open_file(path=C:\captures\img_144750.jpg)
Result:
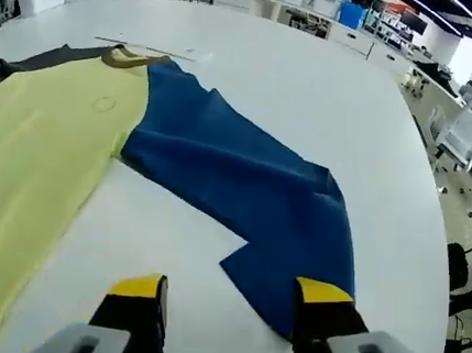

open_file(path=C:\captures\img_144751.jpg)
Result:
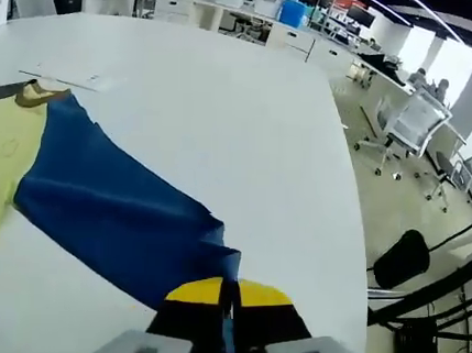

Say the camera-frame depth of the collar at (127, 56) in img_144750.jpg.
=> Depth: 32.1 centimetres.
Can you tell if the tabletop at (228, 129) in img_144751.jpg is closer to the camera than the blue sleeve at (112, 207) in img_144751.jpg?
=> no
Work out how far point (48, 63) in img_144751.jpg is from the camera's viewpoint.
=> 35.0 centimetres or so.
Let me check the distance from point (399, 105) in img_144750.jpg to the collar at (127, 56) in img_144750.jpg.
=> Approximately 60.5 centimetres.
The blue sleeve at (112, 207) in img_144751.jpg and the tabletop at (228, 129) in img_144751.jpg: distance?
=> 19.8 centimetres
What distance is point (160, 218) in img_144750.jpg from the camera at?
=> The camera is 16.6 centimetres from point (160, 218) in img_144750.jpg.
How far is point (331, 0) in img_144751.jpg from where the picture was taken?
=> About 406.8 centimetres from the camera.
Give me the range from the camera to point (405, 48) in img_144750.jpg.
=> It's roughly 329.4 centimetres from the lens.
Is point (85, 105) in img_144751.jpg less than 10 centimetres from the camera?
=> no
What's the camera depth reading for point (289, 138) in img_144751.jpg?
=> It's 36.0 centimetres away.
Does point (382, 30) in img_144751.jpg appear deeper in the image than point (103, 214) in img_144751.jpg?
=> yes
